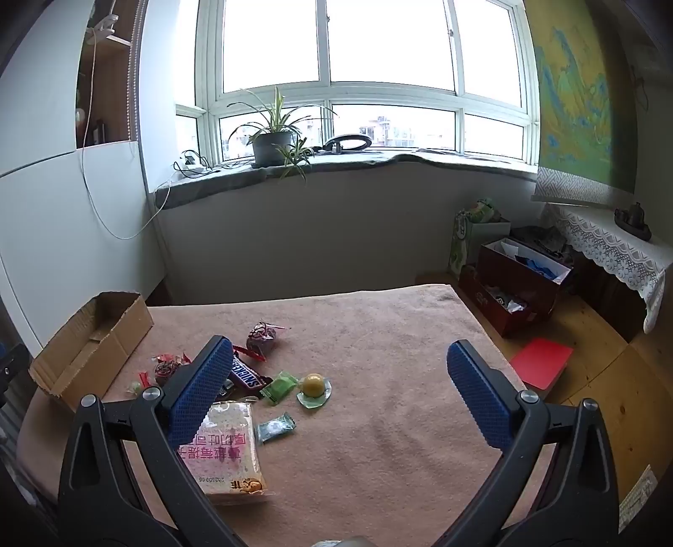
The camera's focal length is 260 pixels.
If I'm looking through this camera, how far away is the spot at pixel (261,363)?
Roughly 0.324 m

Checking: how far is the spot at pixel (169,238) from my camera right now?
Roughly 0.800 m

Which one is farther, camera-wise: the spot at pixel (231,83) or the spot at pixel (308,388)?
The spot at pixel (231,83)

Need the farther of the spot at pixel (225,346) and the spot at pixel (155,97) from the camera.
The spot at pixel (155,97)

From the camera, how far is the spot at pixel (348,152)?
Roughly 1.220 m

